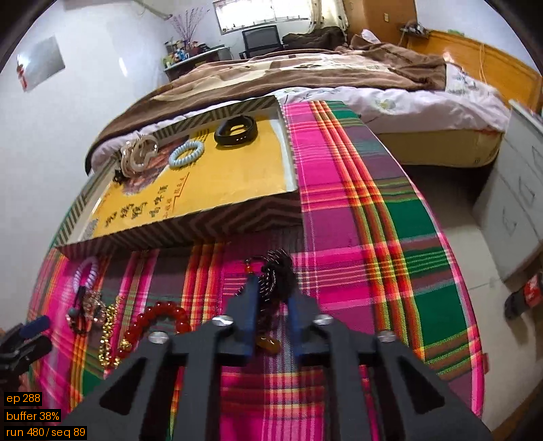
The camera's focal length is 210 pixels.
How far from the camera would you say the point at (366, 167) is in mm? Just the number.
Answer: 182
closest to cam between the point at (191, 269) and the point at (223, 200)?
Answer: point at (191, 269)
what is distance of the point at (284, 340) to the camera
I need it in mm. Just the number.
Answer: 107
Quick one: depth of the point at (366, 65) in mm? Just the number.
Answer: 765
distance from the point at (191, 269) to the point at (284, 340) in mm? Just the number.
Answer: 87
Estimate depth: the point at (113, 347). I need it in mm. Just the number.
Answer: 114
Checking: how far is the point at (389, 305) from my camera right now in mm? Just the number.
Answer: 105
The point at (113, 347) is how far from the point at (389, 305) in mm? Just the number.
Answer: 208
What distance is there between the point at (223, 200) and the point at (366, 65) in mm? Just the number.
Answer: 1154
